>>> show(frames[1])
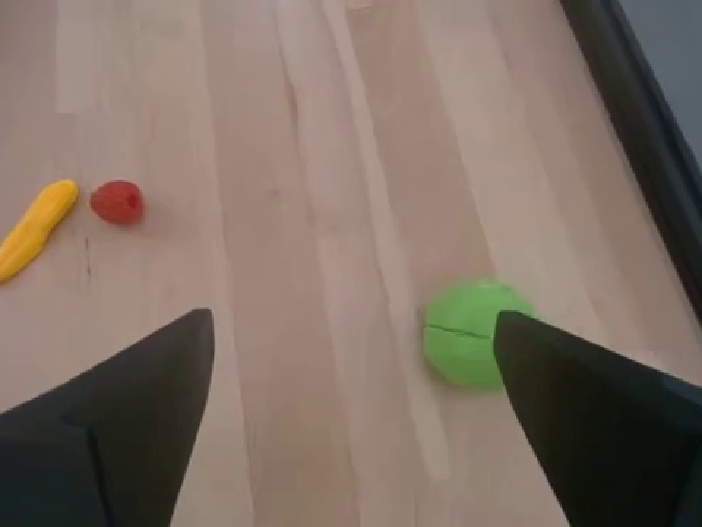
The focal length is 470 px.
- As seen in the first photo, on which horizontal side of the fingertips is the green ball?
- right
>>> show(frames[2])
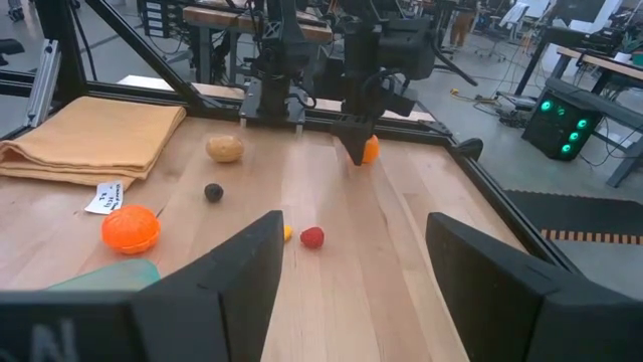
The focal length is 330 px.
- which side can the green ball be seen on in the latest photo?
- left
